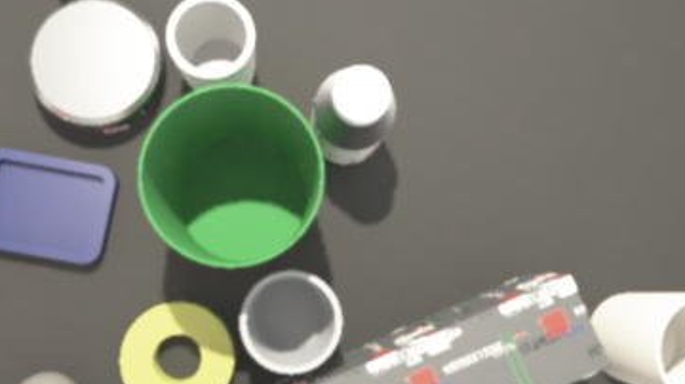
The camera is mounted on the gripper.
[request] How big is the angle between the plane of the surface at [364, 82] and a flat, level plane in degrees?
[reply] 0 degrees
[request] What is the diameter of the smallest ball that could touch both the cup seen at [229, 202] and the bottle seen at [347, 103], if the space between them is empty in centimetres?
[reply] 1.2 cm
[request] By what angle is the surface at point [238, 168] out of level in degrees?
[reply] 0 degrees
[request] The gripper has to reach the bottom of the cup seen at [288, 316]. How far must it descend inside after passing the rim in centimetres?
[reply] 7.0 cm
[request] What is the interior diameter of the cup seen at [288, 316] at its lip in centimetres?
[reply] 5.2 cm
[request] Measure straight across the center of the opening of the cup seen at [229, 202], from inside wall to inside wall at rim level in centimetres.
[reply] 9.2 cm
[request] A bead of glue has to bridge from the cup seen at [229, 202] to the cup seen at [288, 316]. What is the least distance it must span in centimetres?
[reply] 0.9 cm
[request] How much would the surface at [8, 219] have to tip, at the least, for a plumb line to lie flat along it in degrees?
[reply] 90 degrees
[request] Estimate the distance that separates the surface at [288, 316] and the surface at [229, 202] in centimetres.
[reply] 8.6 cm
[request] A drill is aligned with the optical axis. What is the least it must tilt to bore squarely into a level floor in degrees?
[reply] 8 degrees
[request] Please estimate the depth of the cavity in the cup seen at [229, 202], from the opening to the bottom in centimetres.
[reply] 12.3 cm
